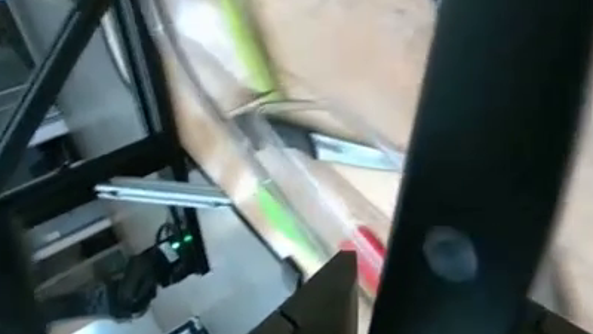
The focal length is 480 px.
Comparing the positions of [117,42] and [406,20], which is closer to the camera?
[406,20]

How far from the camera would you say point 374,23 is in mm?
228

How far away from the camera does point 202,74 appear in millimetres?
440

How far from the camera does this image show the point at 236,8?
315mm

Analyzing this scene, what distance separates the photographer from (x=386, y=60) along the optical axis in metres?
0.232

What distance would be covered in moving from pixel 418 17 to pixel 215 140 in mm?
318

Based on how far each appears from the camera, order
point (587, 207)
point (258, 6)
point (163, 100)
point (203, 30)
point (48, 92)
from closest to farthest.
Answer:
1. point (587, 207)
2. point (258, 6)
3. point (203, 30)
4. point (48, 92)
5. point (163, 100)

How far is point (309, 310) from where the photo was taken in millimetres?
73

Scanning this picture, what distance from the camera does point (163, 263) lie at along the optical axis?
74.0 cm

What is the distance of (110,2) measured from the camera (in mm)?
445

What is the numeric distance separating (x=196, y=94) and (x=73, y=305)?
421mm

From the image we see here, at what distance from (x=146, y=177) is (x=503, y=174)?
0.573 metres

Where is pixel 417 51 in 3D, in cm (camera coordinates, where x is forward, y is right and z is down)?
(21.2, 5.5, -5.2)

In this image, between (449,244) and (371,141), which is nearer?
(449,244)

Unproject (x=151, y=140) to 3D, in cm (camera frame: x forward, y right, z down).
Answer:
(57.9, -16.7, -3.1)

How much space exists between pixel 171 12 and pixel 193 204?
0.697ft

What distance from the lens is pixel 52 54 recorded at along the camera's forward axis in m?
0.443

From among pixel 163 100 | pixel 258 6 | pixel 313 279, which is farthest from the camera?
pixel 163 100

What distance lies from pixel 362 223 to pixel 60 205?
0.365 metres

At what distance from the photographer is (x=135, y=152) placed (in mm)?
570

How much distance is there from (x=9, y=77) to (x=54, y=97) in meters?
4.907

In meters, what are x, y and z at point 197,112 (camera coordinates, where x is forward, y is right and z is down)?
(0.492, -0.097, -0.054)

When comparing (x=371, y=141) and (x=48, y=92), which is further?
(x=48, y=92)
